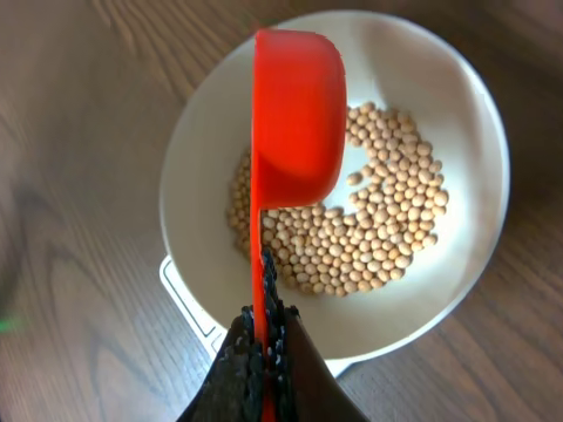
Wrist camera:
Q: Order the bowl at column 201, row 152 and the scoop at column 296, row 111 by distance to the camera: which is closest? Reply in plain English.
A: Should be the scoop.
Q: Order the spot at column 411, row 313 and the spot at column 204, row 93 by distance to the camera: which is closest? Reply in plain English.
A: Should be the spot at column 411, row 313.
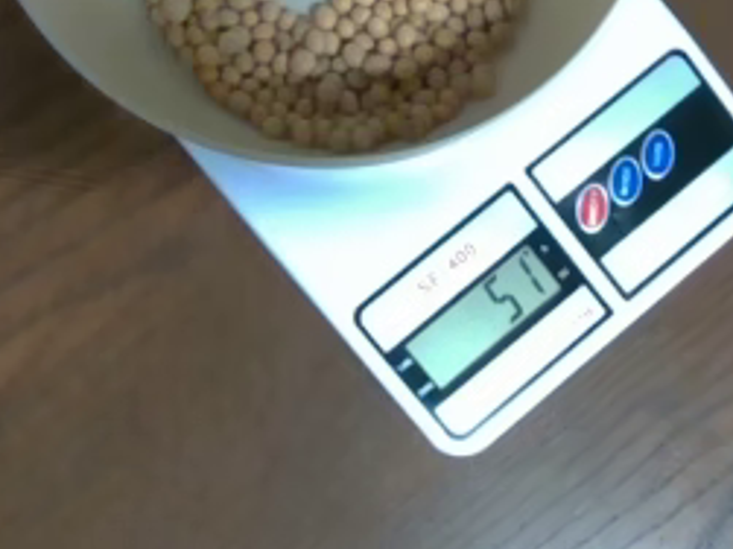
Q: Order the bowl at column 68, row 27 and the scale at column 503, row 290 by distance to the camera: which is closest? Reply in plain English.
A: Should be the bowl.
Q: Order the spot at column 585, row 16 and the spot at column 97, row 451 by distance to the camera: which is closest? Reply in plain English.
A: Should be the spot at column 585, row 16.
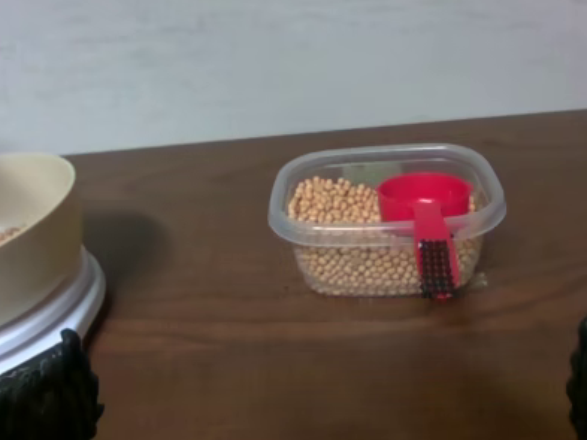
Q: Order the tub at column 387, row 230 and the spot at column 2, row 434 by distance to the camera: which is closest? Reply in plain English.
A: Should be the spot at column 2, row 434.
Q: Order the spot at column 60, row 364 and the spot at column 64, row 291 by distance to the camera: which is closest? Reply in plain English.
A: Should be the spot at column 60, row 364.
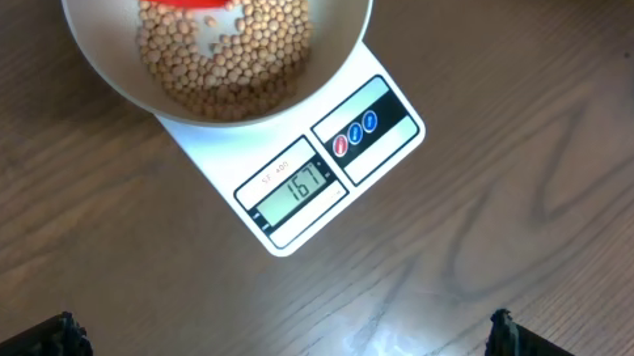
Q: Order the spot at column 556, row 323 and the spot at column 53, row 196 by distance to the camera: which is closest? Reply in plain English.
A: Should be the spot at column 53, row 196.
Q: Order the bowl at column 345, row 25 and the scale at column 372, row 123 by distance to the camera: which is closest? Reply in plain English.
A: Should be the bowl.
